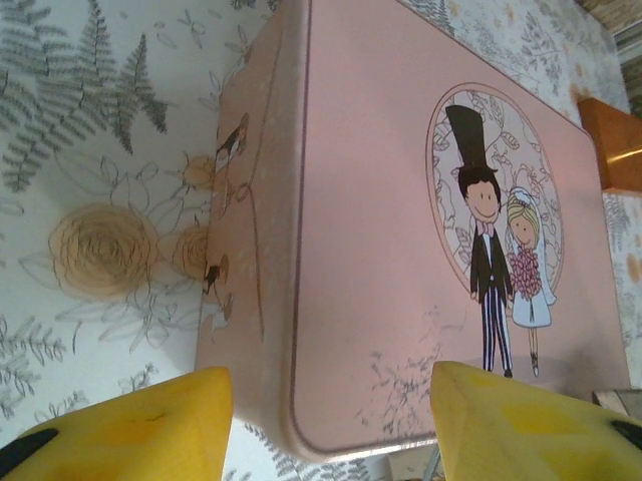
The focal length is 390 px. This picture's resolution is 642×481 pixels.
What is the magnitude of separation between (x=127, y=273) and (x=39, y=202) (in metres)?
0.042

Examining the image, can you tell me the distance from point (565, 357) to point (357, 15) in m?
0.189

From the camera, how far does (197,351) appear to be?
17.2cm

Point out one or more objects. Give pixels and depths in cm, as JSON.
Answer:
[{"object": "pink tin", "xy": [381, 252], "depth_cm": 13.6}]

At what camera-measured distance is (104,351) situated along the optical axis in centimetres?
15.6

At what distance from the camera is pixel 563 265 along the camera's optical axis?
0.213 metres

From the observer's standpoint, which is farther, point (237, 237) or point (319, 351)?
point (237, 237)

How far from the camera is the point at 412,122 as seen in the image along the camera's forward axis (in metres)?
0.158

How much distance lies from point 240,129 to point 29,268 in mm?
99

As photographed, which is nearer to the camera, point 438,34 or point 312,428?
point 312,428

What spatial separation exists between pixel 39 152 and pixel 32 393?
9.2cm

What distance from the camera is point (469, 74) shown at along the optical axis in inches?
7.52

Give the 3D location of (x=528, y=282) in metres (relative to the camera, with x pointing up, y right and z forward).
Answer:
(-0.020, 0.099, 0.189)

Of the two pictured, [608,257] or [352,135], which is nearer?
[352,135]

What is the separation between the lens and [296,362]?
11.0 centimetres

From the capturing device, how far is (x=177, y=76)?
7.63 inches

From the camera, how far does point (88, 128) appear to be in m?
0.166

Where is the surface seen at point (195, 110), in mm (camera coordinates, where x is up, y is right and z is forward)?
(66, -65, 196)
